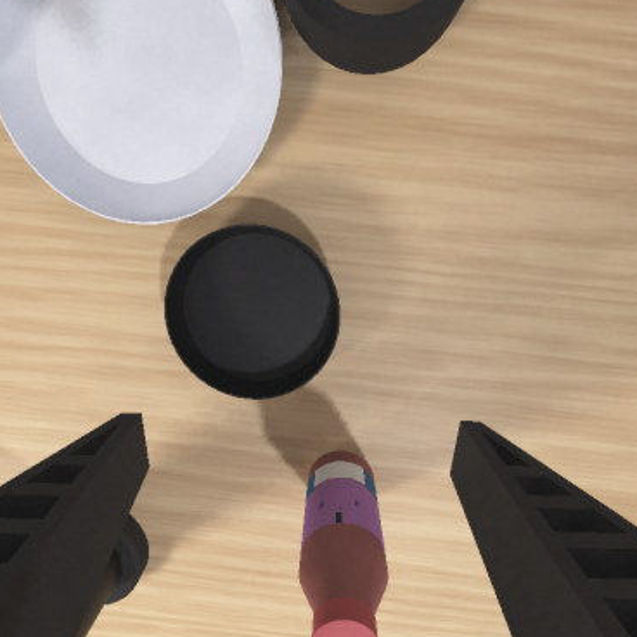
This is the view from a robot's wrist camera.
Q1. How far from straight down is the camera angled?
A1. 12°

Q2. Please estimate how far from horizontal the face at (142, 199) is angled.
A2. 24°

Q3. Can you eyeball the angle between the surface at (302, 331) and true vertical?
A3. 90°

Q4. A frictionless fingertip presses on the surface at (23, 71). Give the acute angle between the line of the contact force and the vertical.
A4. 23°

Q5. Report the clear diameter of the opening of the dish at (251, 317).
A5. 4 in

